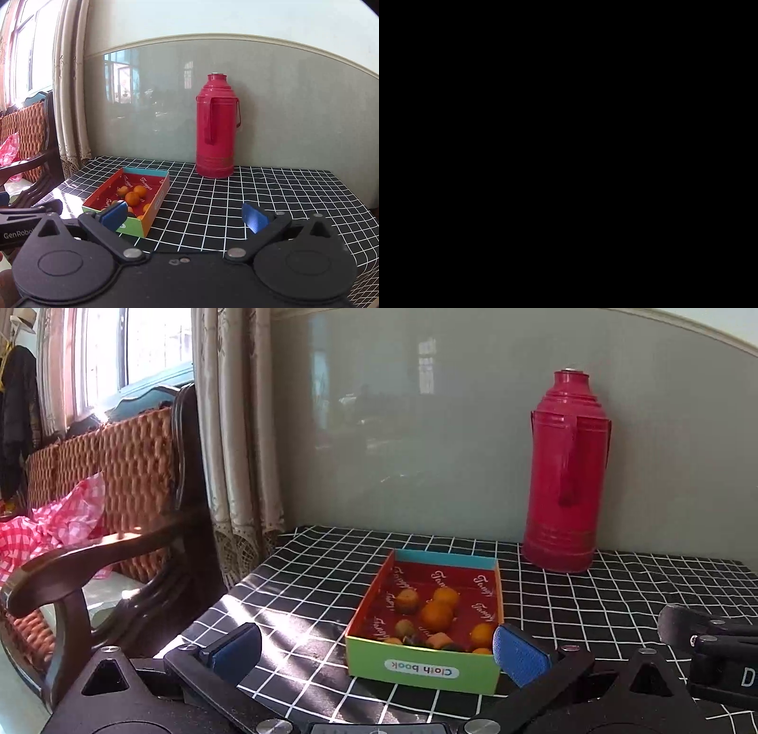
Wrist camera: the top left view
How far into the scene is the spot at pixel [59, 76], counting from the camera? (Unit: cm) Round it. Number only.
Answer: 61
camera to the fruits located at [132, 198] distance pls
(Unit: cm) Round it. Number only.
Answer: 45
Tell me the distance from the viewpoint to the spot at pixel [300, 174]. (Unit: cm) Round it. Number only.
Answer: 60
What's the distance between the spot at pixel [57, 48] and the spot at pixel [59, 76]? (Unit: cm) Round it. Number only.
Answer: 16
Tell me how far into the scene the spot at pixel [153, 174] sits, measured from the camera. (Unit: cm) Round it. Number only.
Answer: 55
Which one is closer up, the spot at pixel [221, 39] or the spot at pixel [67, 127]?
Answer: spot at pixel [221, 39]
